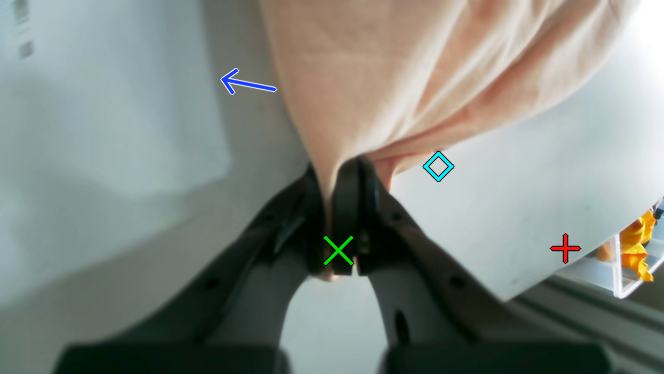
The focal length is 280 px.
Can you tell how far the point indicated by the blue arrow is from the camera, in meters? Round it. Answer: 0.10
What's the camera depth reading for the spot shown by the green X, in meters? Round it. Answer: 0.10
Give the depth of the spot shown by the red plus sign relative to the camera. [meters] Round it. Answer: 0.18
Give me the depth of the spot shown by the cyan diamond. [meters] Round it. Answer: 0.15
